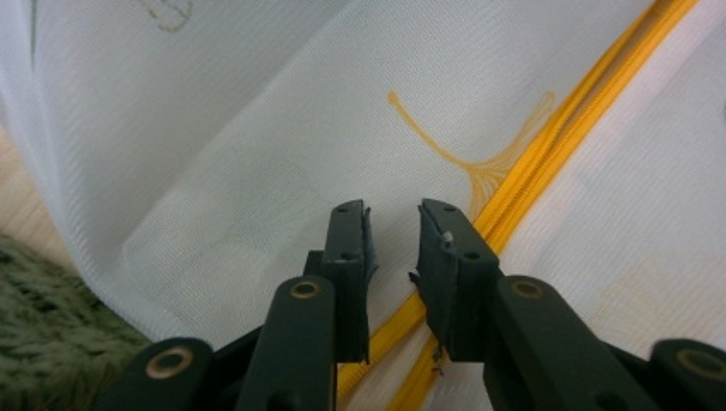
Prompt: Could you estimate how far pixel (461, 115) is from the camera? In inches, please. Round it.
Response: 6 inches

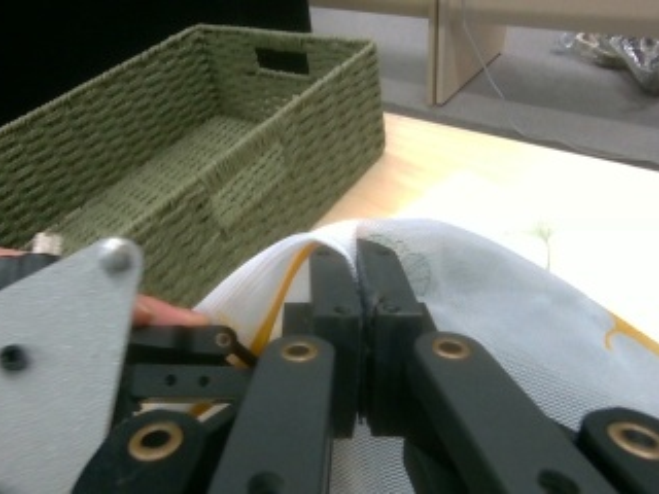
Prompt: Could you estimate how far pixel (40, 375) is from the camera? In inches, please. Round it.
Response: 3 inches

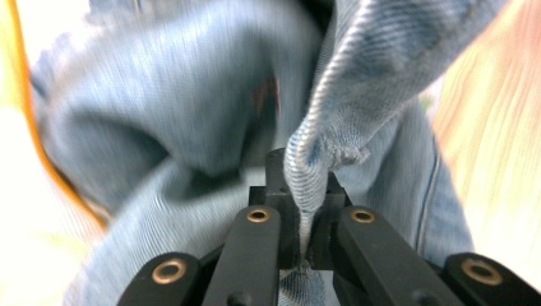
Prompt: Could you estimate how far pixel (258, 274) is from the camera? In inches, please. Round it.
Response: 2 inches

